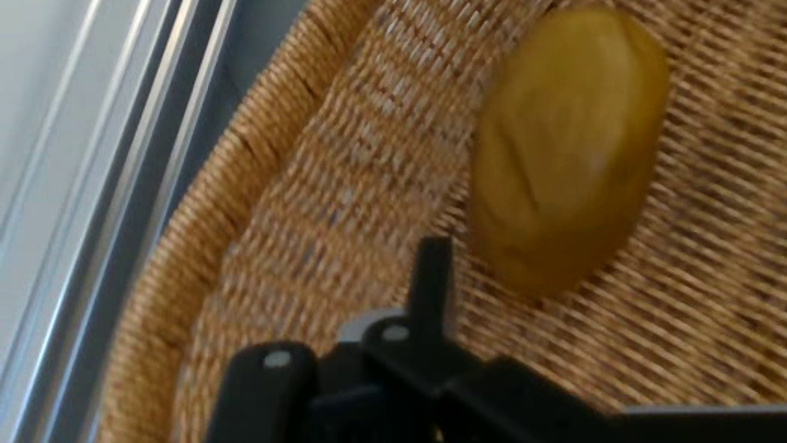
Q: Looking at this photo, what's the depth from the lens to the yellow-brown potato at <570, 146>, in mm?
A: 257 millimetres
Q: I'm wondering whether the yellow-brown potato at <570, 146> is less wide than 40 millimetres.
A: No
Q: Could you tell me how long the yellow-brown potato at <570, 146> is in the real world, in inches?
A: 4 inches
